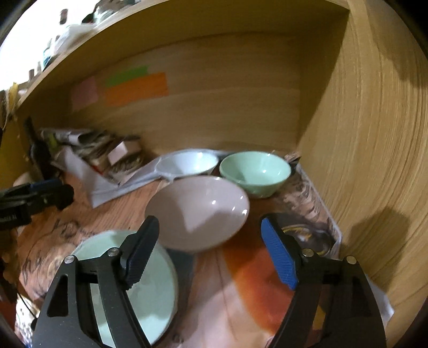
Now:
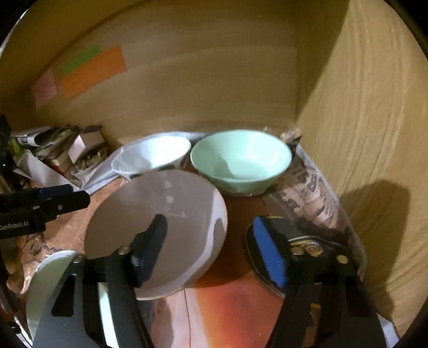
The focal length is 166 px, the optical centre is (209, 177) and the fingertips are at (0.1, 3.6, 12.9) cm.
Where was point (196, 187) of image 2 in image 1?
[226, 188]
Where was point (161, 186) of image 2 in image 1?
[200, 187]
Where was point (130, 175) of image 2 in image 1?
[174, 177]
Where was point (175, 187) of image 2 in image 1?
[211, 188]
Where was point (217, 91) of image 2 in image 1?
[240, 120]
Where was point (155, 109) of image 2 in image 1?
[189, 129]
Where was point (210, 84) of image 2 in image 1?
[235, 114]
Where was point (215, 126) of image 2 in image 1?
[236, 147]
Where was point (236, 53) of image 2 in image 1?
[256, 92]
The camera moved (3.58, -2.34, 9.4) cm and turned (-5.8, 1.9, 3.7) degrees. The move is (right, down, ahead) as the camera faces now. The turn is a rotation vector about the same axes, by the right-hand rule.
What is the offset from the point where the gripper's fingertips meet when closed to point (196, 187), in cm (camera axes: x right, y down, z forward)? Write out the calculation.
Match in image 1: (226, 188)
Lens distortion: small
Corrected for the turn = (226, 188) rotated by (5.8, -1.9, -3.7) degrees = (221, 170)
Shift in x = 221 - 196 = 25 px
Pixels from centre = 221 - 209 = 12 px
Depth = (focal length × move right - pixels from centre × move ahead) / shift = (166 × 3.58 - 12 × 9.4) / 25 = (594.28 - 112.8) / 25 = 481.48 / 25 = 19.3 cm
Right of the camera = (x - centre x) × depth / focal length = (196 - 209) × 19.3 / 166 = -1.5 cm
Down from the camera = (y - centre y) × depth / focal length = (187 - 177) × 19.3 / 166 = 1.2 cm
From the fingertips = (right, down, depth) - fingertips = (-1.5, 1.2, 19.3) - (0.1, 3.6, 12.9) = (-1.6, -2.4, 6.4) cm
Between the fingers? no
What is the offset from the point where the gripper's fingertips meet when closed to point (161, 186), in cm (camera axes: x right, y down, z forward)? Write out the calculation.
Match in image 1: (200, 187)
Lens distortion: small
Corrected for the turn = (200, 187) rotated by (5.8, -1.9, -3.7) degrees = (195, 171)
Shift in x = 195 - 161 = 34 px
Pixels from centre = 195 - 209 = -14 px
Depth = (focal length × move right - pixels from centre × move ahead) / shift = (166 × 3.58 - (-14) × 9.4) / 34 = (594.28 - (-131.6)) / 34 = 725.88 / 34 = 21.3 cm
Right of the camera ≈ -6.4 cm
Down from the camera ≈ 1.3 cm
From the fingertips = (right, down, depth) - fingertips = (-6.4, 1.3, 21.3) - (0.1, 3.6, 12.9) = (-6.5, -2.3, 8.4) cm
Between the fingers? no
